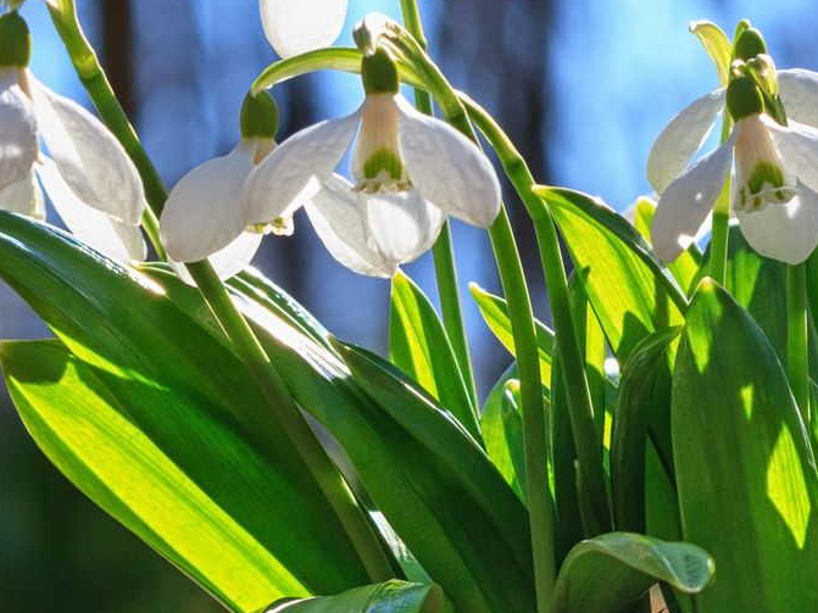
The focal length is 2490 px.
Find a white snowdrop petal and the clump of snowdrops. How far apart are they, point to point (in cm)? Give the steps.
White snowdrop petal: pixel (88, 155), depth: about 26.7 cm
Clump of snowdrops: pixel (744, 427), depth: about 28.9 cm
Difference in the image plane: about 7.6 cm
Depth difference = 28.9 - 26.7 = 2.2 cm
Total distance = sqrt(difference in the image plane^2 + depth difference^2) = sqrt(7.6^2 + 2.2^2) = 7.9 cm
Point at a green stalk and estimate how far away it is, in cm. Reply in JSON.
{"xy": [205, 272], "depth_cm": 27.8}
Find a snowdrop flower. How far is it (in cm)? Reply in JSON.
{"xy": [14, 162], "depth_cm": 25.7}
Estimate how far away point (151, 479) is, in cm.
31.5
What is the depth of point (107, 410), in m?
0.31
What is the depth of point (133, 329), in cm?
30.2
